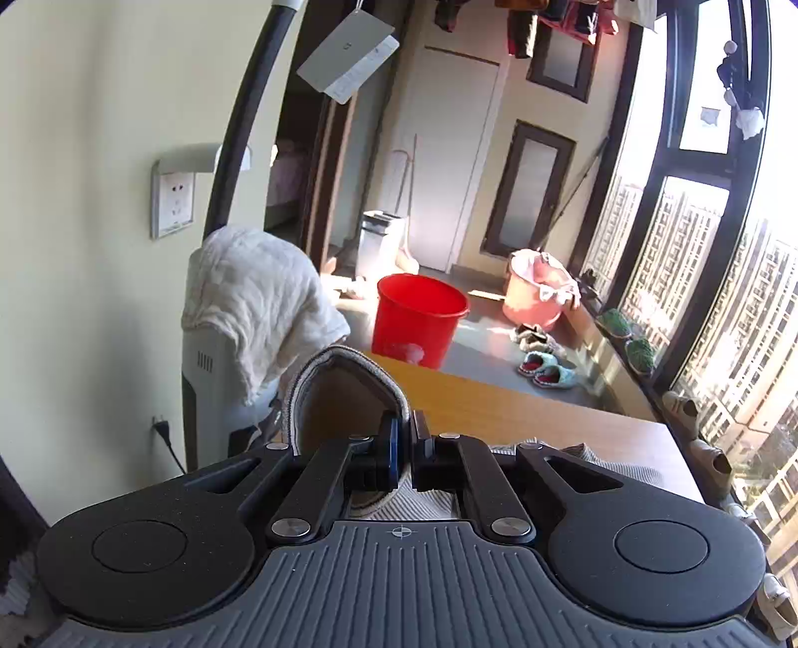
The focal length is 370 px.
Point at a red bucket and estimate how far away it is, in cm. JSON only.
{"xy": [403, 331], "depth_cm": 125.0}
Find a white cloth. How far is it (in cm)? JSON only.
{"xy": [253, 286], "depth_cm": 35.1}
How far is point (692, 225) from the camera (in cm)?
125.1
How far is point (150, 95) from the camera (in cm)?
34.6
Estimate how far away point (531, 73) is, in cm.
193.6
